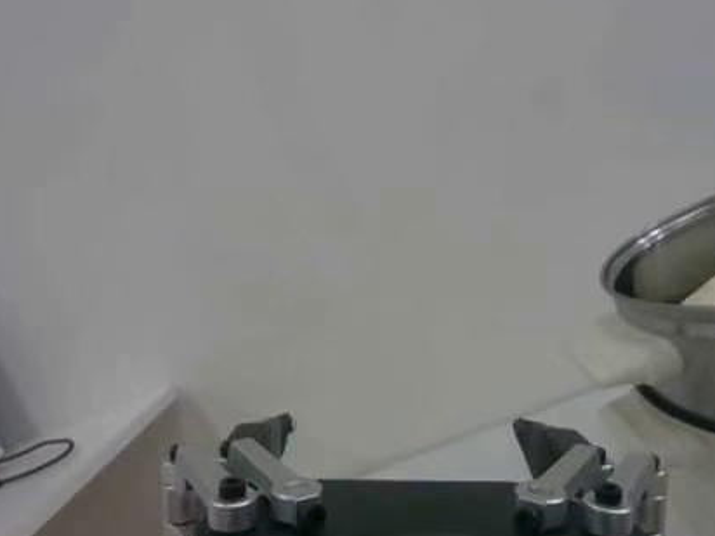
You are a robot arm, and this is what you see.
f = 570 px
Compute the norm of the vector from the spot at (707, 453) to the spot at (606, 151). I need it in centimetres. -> approximately 42.3 cm
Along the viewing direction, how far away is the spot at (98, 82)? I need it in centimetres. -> approximately 71.1 cm
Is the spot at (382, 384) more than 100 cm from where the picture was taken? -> no
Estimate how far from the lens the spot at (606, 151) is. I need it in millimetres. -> approximately 647 mm
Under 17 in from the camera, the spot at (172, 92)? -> no
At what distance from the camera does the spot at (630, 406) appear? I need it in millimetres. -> approximately 376 mm
